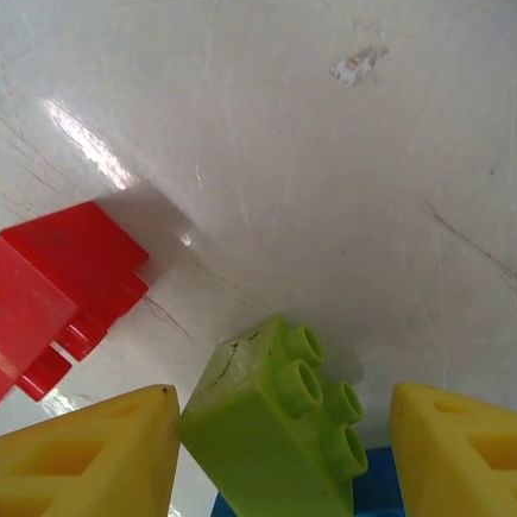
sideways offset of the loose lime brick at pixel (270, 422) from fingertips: left 0.1 inches
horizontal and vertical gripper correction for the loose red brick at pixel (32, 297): left 1.7 inches and up 1.0 inches
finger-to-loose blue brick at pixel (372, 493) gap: 1.2 inches
